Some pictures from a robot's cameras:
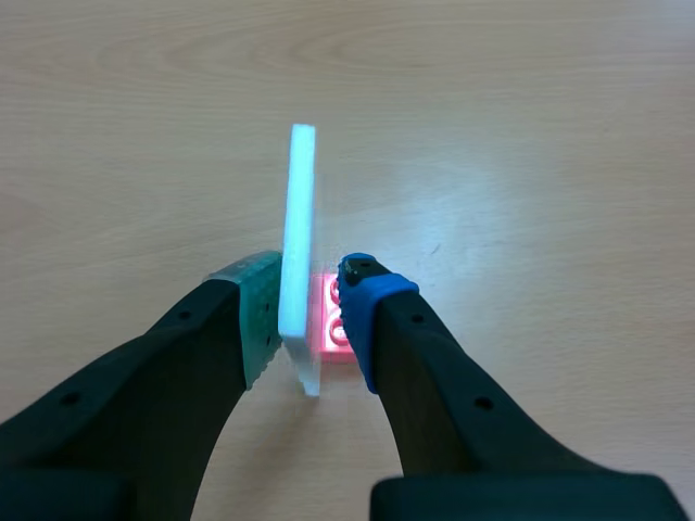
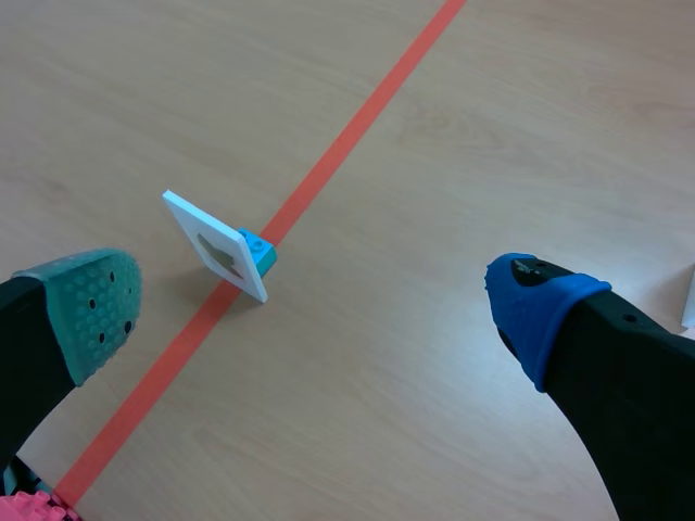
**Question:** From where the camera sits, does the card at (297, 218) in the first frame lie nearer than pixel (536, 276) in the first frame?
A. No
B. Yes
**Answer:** B

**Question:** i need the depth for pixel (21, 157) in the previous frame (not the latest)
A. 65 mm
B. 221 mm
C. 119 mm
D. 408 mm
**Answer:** B

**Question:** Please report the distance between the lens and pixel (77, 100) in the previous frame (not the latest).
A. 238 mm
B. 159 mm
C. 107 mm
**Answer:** A

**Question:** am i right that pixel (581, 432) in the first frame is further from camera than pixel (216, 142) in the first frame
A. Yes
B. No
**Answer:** B

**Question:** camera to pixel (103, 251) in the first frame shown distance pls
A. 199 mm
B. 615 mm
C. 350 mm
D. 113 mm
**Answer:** A

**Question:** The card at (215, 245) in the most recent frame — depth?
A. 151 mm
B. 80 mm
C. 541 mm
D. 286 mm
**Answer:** D

